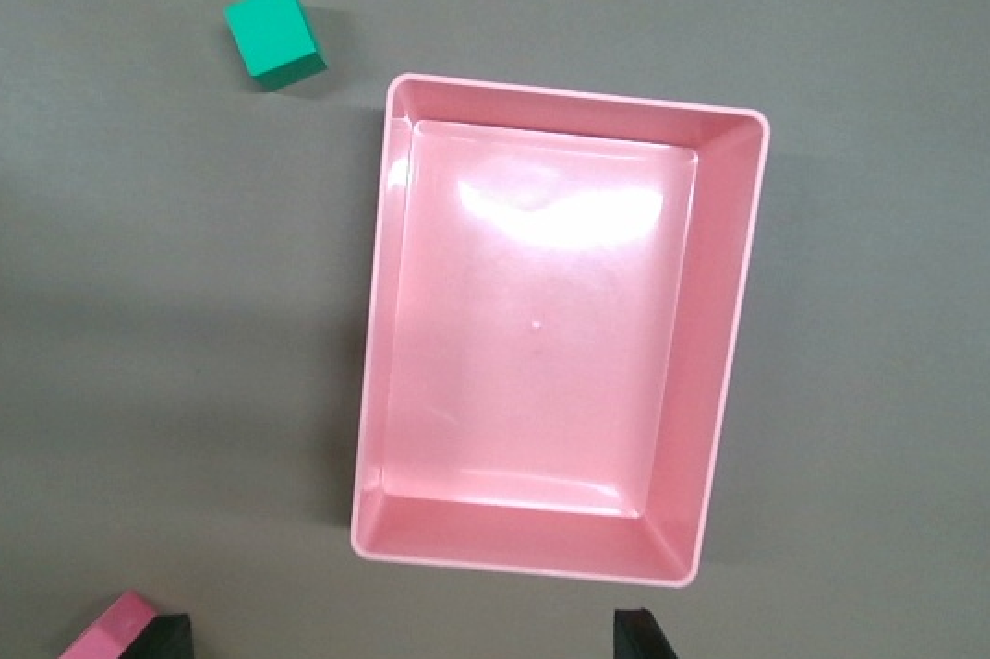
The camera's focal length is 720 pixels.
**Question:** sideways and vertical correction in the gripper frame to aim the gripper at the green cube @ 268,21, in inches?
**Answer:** You'd move 4.2 inches left and 9.8 inches up.

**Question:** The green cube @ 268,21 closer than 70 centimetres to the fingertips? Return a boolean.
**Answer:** True

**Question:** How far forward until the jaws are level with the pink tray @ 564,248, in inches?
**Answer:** Estimated 15.6 inches.

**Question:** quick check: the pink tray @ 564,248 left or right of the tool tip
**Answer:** Right, no doubt.

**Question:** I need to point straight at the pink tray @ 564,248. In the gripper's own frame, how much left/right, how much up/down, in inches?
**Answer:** Move the gripper 4.0 inches right and 4.0 inches up.

